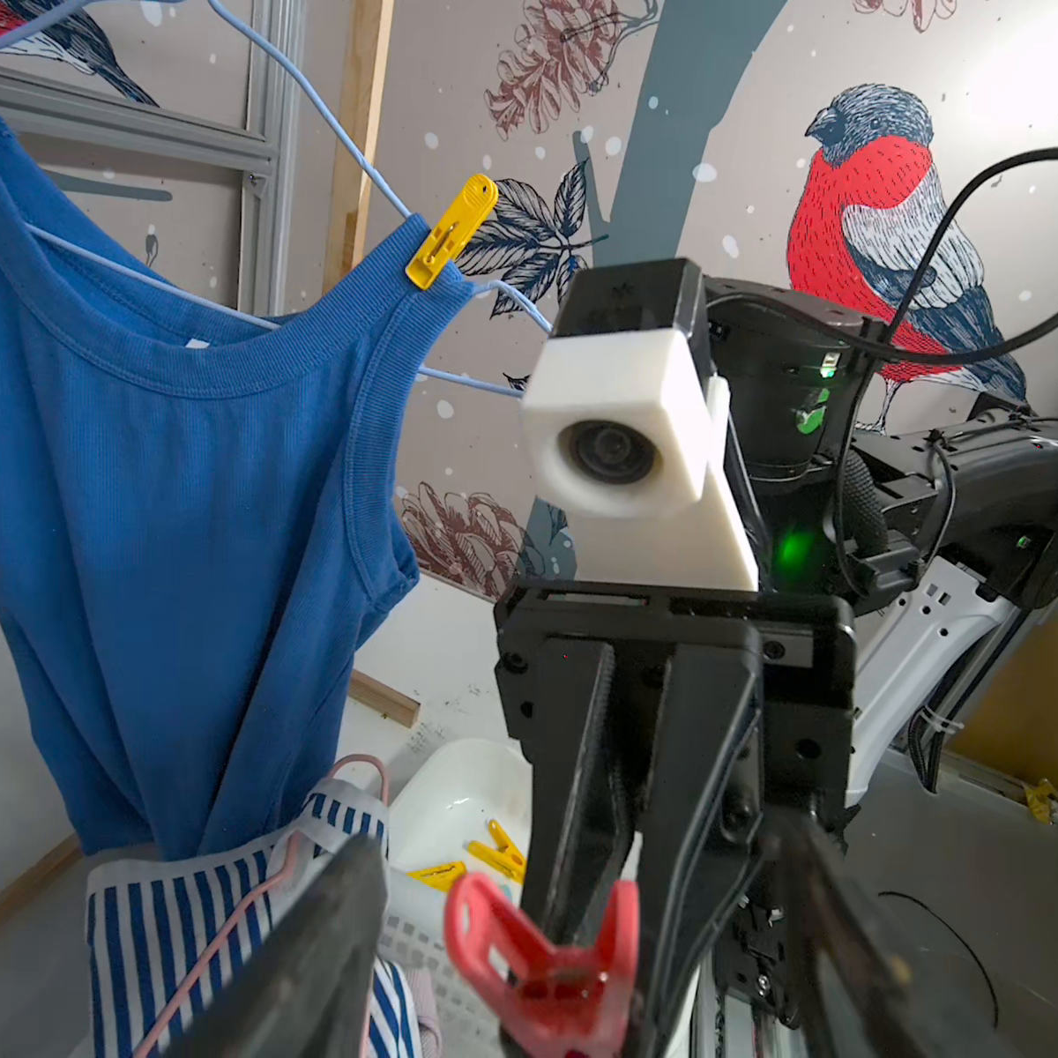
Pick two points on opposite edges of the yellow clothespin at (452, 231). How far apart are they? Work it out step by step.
Physical size ≈ 5.6 cm
Edge pixels: (414, 283), (491, 180)
Size in the image = √((491 - 414)² + (283 - 180)²) = 129 px
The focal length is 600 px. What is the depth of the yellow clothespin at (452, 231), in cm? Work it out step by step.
Distance = focal length · physical size / size in the image = 600 · 5.6 / 129 = 26.0 cm
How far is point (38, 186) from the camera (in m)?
0.28
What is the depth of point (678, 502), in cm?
13.0
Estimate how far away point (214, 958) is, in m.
0.29
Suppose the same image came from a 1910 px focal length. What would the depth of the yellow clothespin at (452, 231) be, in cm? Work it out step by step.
Distance = focal length · physical size / size in the image = 1910 · 5.6 / 129 = 82.9 cm
